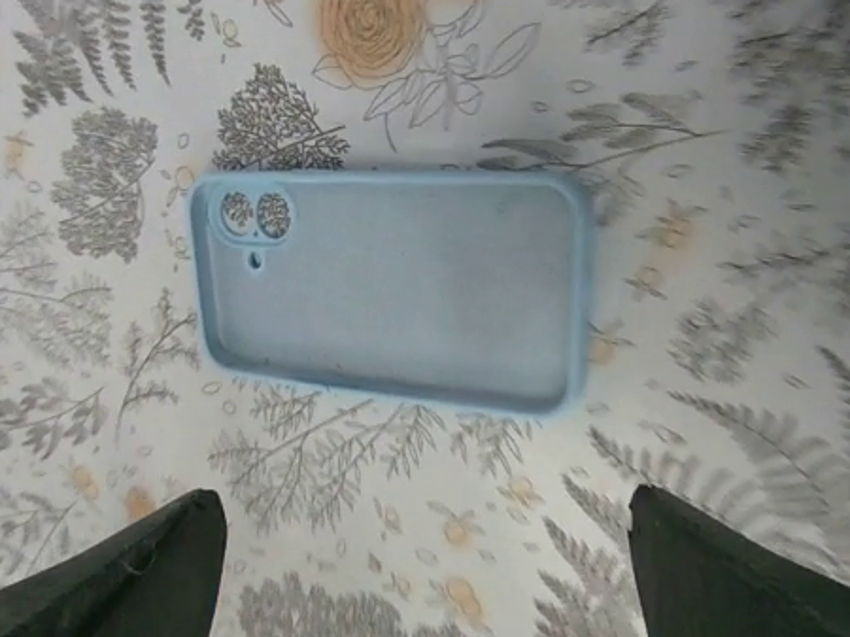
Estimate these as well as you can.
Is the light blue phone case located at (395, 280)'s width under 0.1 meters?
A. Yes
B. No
A

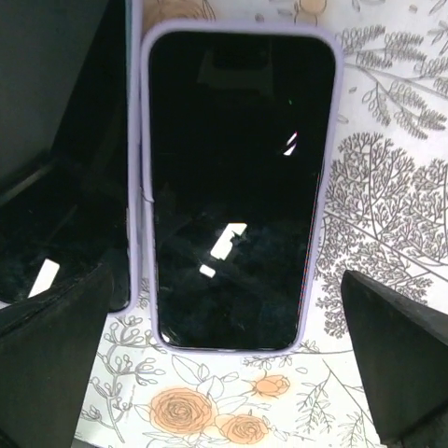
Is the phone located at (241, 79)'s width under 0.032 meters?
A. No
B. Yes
A

